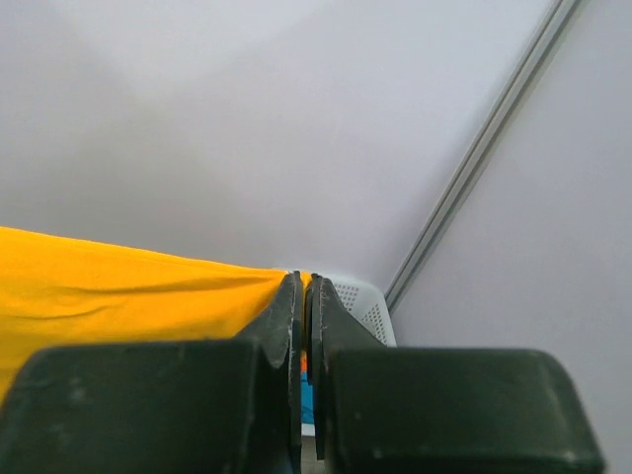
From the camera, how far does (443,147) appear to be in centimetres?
67.7

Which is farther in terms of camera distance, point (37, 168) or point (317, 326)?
point (37, 168)

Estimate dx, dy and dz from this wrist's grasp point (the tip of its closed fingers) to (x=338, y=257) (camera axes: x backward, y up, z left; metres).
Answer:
(-0.689, -0.027, -0.047)

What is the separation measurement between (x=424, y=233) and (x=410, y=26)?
38.2 centimetres

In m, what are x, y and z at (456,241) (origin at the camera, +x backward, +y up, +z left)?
(-0.702, -0.009, -0.253)

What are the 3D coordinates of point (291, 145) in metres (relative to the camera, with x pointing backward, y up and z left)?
(-0.676, 0.159, 0.045)

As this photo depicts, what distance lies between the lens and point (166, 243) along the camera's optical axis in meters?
0.81

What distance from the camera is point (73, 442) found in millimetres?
29

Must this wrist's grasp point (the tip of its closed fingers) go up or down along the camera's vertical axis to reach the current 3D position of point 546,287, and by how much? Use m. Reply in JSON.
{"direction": "down", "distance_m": 0.046}

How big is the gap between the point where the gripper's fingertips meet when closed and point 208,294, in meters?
0.04

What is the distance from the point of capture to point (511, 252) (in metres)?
0.56

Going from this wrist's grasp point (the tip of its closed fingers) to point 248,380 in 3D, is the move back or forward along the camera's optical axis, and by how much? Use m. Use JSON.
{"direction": "back", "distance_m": 0.115}

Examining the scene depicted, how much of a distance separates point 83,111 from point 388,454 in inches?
29.76

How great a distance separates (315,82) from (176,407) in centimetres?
63.3

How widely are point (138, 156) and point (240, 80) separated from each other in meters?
0.24

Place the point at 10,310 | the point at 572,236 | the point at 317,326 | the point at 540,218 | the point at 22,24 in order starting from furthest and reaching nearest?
the point at 22,24 → the point at 540,218 → the point at 572,236 → the point at 10,310 → the point at 317,326

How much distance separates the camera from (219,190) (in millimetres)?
732

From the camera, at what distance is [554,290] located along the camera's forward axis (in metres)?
0.47

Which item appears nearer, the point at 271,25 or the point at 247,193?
the point at 271,25

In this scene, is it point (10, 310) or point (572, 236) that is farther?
point (572, 236)

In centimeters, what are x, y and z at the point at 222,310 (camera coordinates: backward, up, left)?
(-15.3, -2.9, 3.8)

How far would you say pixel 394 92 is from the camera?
619 millimetres

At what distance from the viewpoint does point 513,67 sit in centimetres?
58.9

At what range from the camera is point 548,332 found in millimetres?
462

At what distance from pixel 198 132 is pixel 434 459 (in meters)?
0.69

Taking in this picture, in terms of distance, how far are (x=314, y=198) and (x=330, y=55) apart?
260mm

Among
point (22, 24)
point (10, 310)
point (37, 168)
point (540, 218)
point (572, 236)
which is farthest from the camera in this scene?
point (37, 168)
